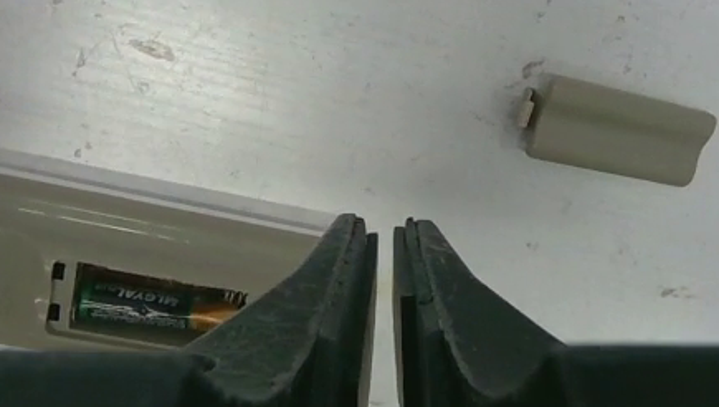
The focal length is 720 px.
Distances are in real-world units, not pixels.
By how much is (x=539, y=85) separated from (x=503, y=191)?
34mm

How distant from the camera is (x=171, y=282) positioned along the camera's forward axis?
0.648ft

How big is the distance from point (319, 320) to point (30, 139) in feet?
0.47

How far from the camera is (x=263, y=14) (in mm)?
187

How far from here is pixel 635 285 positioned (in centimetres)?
22.8

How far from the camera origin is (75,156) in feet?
0.66

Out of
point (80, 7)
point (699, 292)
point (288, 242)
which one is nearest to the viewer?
point (80, 7)

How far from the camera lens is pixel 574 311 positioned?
0.23 meters

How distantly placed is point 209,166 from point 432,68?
0.07m

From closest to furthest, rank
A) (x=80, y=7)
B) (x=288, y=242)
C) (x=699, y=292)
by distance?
(x=80, y=7) < (x=288, y=242) < (x=699, y=292)

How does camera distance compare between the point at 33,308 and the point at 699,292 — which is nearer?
the point at 33,308

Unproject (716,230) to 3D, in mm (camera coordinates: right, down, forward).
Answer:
(112, 9, 221)

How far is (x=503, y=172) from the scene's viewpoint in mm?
210

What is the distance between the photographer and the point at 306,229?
0.21 m

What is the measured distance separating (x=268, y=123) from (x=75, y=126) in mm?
52

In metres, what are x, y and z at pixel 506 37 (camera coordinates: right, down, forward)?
(0.040, -0.046, 0.192)

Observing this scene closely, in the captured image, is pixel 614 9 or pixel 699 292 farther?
pixel 699 292

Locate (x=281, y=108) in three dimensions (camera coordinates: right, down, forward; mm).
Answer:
(-21, -27, 199)

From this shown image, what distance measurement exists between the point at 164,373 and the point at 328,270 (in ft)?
0.24

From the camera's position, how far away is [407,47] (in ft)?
0.63

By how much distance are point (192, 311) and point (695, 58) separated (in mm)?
158

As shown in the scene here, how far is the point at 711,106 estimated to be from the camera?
0.20 meters

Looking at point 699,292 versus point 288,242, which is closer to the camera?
point 288,242
